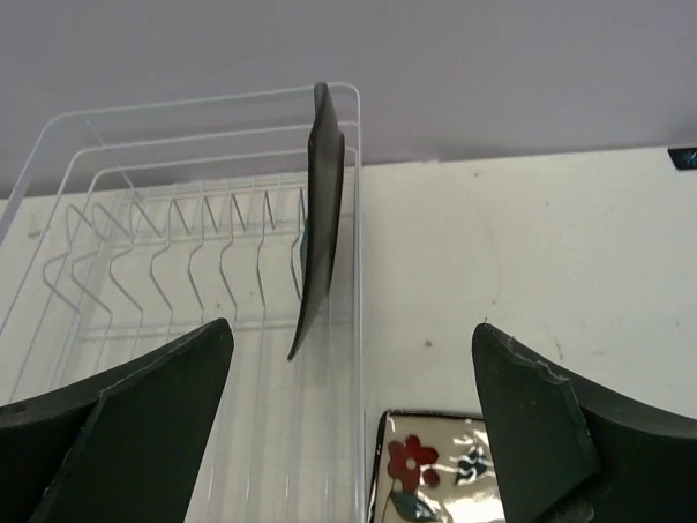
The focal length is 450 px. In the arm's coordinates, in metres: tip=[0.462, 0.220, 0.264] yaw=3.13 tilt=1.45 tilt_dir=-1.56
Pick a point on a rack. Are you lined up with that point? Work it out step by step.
Rack: at (136, 259)
Spot straight below the gripper: (402, 466)
Gap right in the picture ≈ -0.280 m
Gap up in the picture ≈ 0.214 m
Picture right, in the arm's axes = (cos(yaw), sin(yaw)) = (cos(3.13), sin(3.13)) = (-1.000, 0.012)
Picture up, in the arm's axes = (-sin(yaw), cos(yaw)) = (-0.012, -1.000)
Move = gap right × picture right + gap up × picture up = -0.280 × (-1.000, 0.012) + 0.214 × (-0.012, -1.000) = (0.277, -0.217) m
Target = tip + move = (0.462, 0.220) + (0.277, -0.217) = (0.739, 0.003) m
Distance to move = √(0.277² + (-0.217)²) = 0.352 m
Lined up (within 0.02 m)? 0.352 ≥ 0.02, so no
